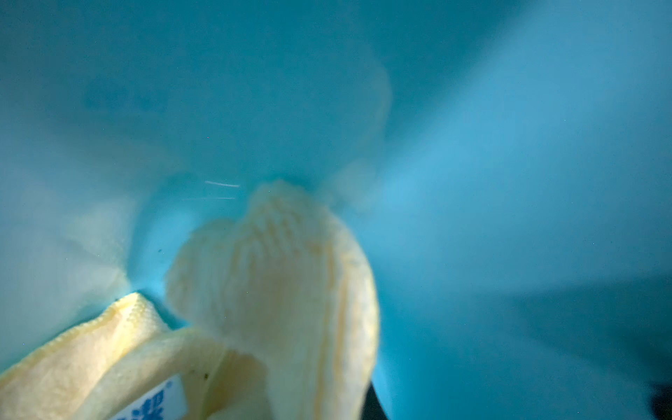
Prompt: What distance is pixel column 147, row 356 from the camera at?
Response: Maybe 10 centimeters.

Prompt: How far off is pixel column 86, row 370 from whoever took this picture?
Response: That's 10 centimeters.

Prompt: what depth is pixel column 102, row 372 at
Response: Pixel column 102, row 372 sits about 10 centimeters away.

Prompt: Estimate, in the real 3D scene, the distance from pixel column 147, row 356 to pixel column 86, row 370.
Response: They're about 3 centimeters apart.

